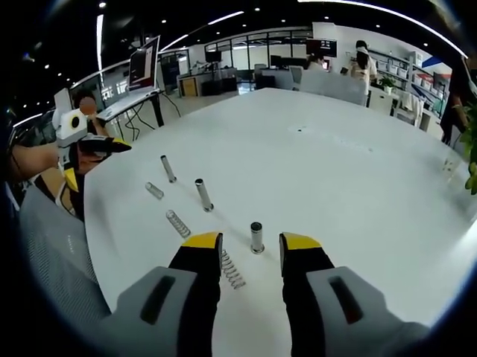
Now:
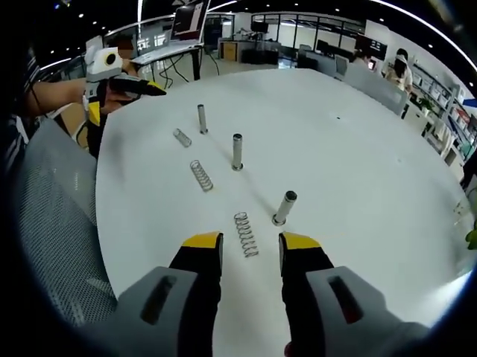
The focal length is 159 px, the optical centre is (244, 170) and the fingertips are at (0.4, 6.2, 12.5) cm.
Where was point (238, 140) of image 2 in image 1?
[200, 184]
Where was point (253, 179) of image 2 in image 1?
[225, 216]
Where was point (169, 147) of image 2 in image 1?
[144, 202]
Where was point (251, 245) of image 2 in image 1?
[236, 277]
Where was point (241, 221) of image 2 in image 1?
[223, 257]
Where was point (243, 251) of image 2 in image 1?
[230, 284]
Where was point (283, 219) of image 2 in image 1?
[261, 246]
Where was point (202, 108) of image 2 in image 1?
[165, 158]
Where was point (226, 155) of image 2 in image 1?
[197, 199]
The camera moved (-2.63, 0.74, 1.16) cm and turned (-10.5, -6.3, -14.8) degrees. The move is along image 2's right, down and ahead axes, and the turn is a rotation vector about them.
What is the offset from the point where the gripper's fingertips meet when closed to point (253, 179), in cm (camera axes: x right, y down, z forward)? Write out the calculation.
Same point in image 1: (225, 216)
Lens distortion: too large to triangulate
Estimated depth ≈ 22.6 cm
Right of the camera = (x - centre x) · depth / focal length = (253 - 244) · 22.6 / 159 = 1.3 cm
Down from the camera = (y - centre y) · depth / focal length = (179 - 170) · 22.6 / 159 = 1.3 cm
From the fingertips = (right, down, depth) - fingertips = (1.3, 1.3, 22.6) - (0.4, 6.2, 12.5) = (0.9, -4.9, 10.1) cm
Is that point where the fingertips would close? no
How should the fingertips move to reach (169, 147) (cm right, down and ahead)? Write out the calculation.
Same point in image 1: (144, 202)
Lens distortion: too large to triangulate
Estimated depth ≈ 26.4 cm
Right of the camera ≈ -13.7 cm
Down from the camera ≈ -4.2 cm
From the fingertips = (right, down, depth) - fingertips = (-13.7, -4.2, 26.4) - (0.4, 6.2, 12.5) = (-14.1, -10.4, 13.9) cm
Is that point where the fingertips would close? no
